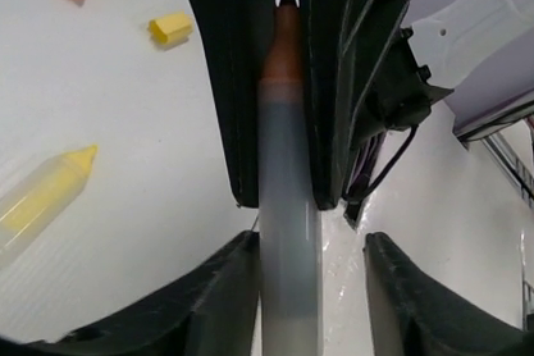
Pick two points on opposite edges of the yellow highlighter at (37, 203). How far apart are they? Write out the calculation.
Physical size: about 2.9 cm
Opposite edges: (19, 185), (53, 219)
Apparent size = sqrt((53 - 19)^2 + (219 - 185)^2) = 48 px
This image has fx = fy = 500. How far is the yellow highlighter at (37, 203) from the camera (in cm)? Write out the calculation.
Depth = focal length * physical size / apparent size = 500 * 2.9 / 48 = 30.2 cm
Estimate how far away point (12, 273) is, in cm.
28.5
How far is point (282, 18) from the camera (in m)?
0.12
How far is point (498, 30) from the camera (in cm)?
43.7
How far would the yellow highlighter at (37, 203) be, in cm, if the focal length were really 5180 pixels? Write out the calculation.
Depth = focal length * physical size / apparent size = 5180 * 2.9 / 48 = 313.0 cm
